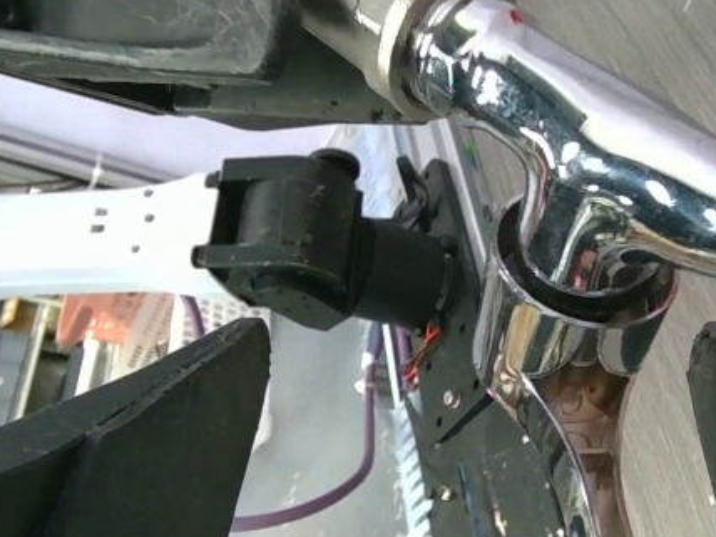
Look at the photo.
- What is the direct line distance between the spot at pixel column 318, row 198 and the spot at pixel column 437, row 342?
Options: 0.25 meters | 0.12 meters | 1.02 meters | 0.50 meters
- 0.12 meters
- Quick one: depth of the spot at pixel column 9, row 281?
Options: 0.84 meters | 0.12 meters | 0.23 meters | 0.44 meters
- 0.44 meters
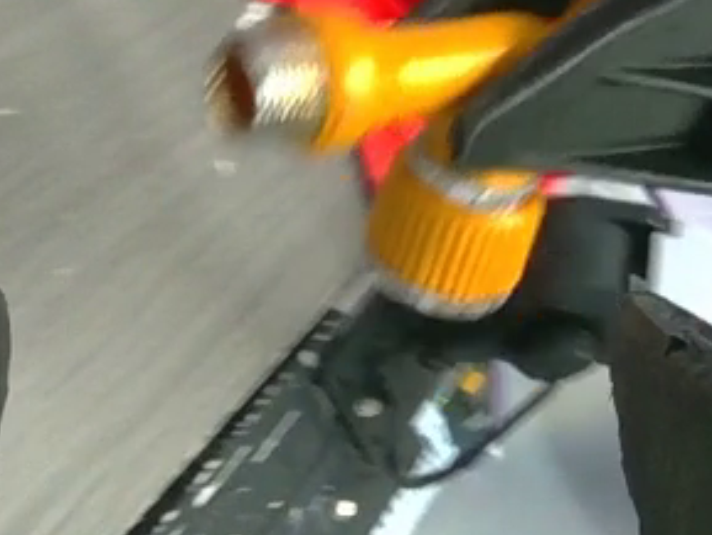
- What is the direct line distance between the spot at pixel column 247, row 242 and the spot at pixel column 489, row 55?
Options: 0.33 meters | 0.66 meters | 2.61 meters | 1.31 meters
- 0.33 meters
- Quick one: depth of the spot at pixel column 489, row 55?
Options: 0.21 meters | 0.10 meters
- 0.21 meters
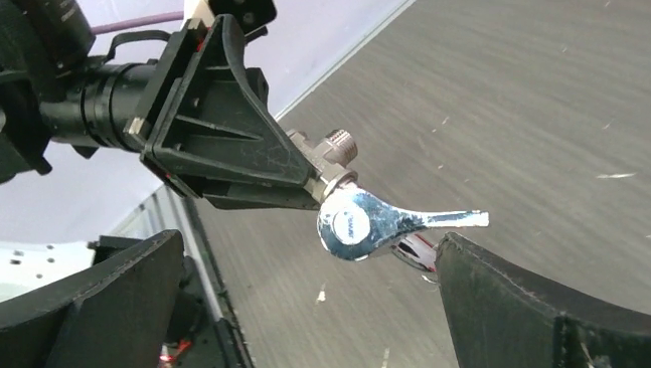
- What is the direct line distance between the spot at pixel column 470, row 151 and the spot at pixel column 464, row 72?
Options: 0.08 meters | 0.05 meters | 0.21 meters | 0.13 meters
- 0.13 meters
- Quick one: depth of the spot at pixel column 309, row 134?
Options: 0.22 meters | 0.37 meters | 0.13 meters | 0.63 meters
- 0.63 meters
